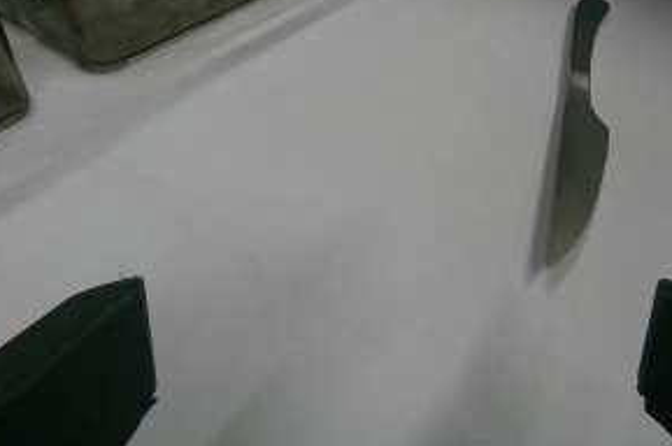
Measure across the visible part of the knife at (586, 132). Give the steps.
Physical size ≈ 1.9 cm
Endpoints: (561, 130), (607, 135)
Apparent size = √((607 − 561)² + (135 − 130)²) = 46 px
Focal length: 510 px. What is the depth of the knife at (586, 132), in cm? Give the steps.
Depth = focal length × physical size / apparent size = 510 × 1.9 / 46 = 21.1 cm
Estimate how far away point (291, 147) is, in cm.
18.4
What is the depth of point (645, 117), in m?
0.24
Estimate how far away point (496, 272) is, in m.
0.16
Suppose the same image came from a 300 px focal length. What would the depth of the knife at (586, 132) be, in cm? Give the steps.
Depth = focal length × physical size / apparent size = 300 × 1.9 / 46 = 12.4 cm
